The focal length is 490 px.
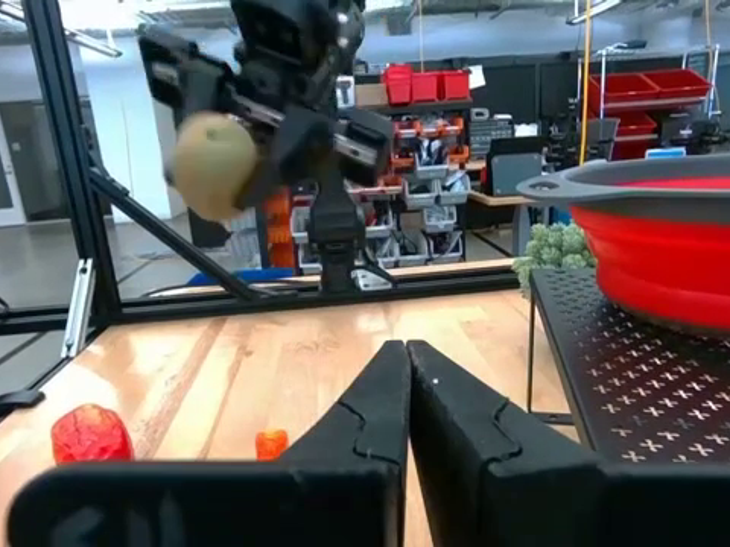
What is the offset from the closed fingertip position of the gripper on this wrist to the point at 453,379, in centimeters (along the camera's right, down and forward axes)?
(0.6, -0.3, -2.7)

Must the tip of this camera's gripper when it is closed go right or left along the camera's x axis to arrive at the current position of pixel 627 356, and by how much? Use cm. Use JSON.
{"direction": "right", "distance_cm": 12.6}

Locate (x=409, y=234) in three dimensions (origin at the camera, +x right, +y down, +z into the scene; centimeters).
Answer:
(24.5, -21.1, 272.1)

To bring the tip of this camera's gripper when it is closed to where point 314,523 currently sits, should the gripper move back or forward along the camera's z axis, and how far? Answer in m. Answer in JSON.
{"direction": "back", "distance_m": 0.074}

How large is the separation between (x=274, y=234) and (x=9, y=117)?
3475 mm

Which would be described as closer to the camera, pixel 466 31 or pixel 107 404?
pixel 107 404

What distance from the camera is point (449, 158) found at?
259.7 cm

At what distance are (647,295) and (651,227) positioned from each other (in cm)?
4.8

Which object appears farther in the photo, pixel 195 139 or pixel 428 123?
pixel 428 123

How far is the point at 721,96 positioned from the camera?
193.76 inches

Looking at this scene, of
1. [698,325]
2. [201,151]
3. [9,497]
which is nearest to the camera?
[698,325]

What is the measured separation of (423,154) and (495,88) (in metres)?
2.871

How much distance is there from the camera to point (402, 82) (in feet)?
7.984

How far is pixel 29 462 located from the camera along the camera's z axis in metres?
0.439

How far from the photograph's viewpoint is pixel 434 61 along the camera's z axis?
4.930m

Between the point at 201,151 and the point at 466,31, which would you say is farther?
the point at 466,31

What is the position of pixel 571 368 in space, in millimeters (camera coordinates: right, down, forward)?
(104, 48, 250)

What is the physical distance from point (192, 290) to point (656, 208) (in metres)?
0.777

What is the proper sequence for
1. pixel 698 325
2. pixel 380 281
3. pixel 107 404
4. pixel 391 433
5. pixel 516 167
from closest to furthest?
pixel 391 433 < pixel 698 325 < pixel 107 404 < pixel 380 281 < pixel 516 167

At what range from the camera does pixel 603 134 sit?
4317 millimetres

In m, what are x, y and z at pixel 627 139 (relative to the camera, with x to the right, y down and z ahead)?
(2.562, -1.313, 4.853)

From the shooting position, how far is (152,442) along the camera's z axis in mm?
457

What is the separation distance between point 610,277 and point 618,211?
6.1 cm

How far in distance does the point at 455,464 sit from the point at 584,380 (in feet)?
0.641

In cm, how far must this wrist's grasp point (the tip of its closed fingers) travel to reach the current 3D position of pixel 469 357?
49.2

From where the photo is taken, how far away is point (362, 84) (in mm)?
2475

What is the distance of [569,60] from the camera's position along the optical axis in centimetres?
494.5
